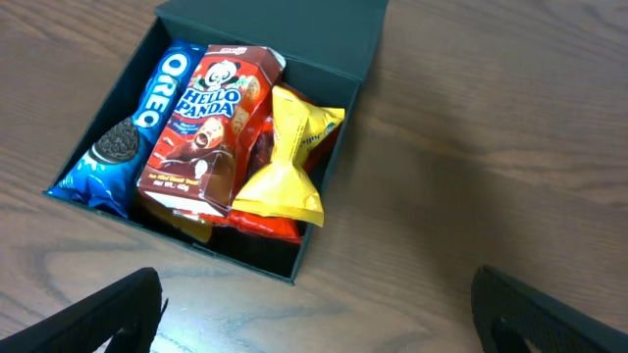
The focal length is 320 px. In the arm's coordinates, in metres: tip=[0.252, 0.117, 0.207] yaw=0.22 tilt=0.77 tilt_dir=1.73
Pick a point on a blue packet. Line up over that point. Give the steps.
Blue packet: at (96, 184)
Where the gripper would land: (298, 288)
Gap right in the image ≈ -0.147 m
Gap up in the image ≈ 0.069 m
Image right, in the arm's axes = (cos(yaw), sin(yaw)) = (cos(0.22), sin(0.22)) = (0.976, 0.218)
Image up, in the arm's axes = (-sin(yaw), cos(yaw)) = (-0.218, 0.976)
Move = gap right * image right + gap up * image up = -0.147 * (0.976, 0.218) + 0.069 * (-0.218, 0.976) = (-0.159, 0.035) m
New position = tip + move = (0.252, 0.117) + (-0.159, 0.035) = (0.093, 0.152) m
Distance to move = sqrt((-0.159)^2 + 0.035^2) = 0.163 m
Lined up to begin with (within 0.02 m)? 0.163 >= 0.02, so no
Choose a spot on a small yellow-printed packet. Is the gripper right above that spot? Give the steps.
Small yellow-printed packet: at (278, 194)
Where the gripper would land: (298, 288)
Gap right in the image ≈ -0.017 m
Gap up in the image ≈ 0.062 m
Image right, in the arm's axes = (cos(yaw), sin(yaw)) = (cos(0.22), sin(0.22)) = (0.976, 0.218)
Image up, in the arm's axes = (-sin(yaw), cos(yaw)) = (-0.218, 0.976)
Move = gap right * image right + gap up * image up = -0.017 * (0.976, 0.218) + 0.062 * (-0.218, 0.976) = (-0.030, 0.057) m
New position = tip + move = (0.252, 0.117) + (-0.030, 0.057) = (0.222, 0.174) m
Distance to move = sqrt((-0.030)^2 + 0.057^2) = 0.064 m
Lined up (within 0.02 m)? 0.064 >= 0.02, so no
